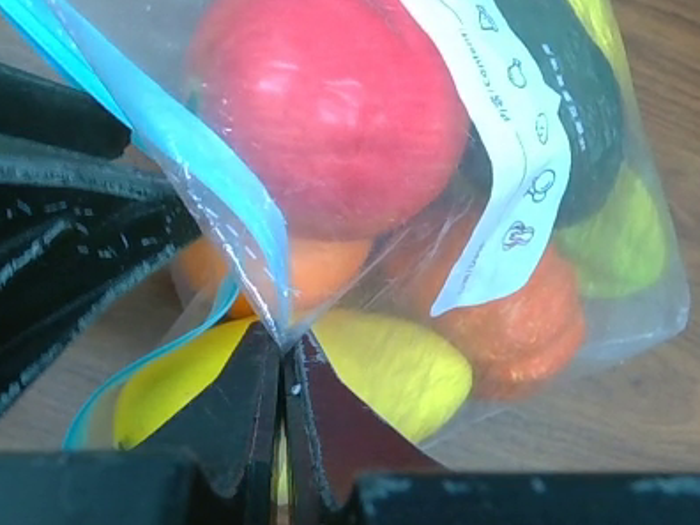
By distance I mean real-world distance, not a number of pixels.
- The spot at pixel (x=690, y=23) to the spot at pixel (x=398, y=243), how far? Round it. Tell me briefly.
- Around 10 inches.
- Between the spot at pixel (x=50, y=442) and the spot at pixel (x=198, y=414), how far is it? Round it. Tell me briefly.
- I'd say 9 inches.
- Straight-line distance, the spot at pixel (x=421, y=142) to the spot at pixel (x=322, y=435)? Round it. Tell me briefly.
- The distance is about 4 inches.
